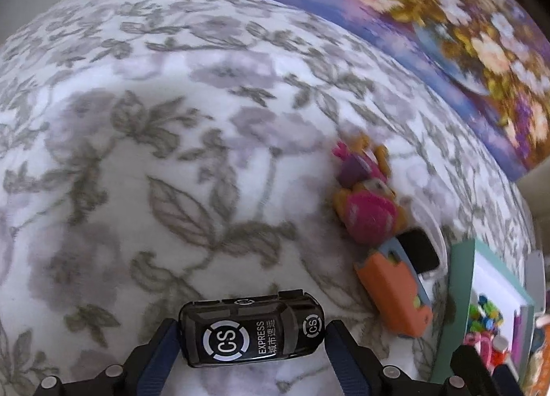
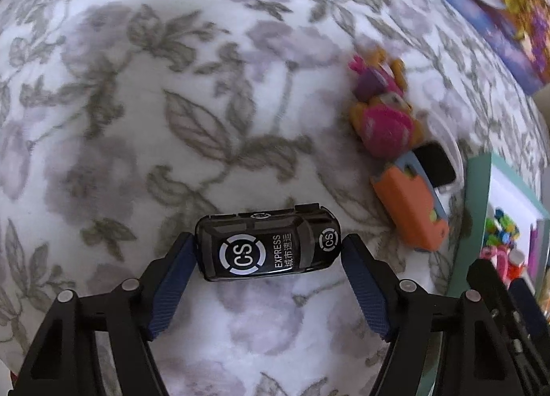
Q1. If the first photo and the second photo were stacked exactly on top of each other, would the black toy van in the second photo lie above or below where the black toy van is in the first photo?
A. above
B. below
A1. A. above

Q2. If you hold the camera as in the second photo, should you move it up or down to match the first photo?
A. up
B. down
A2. A. up

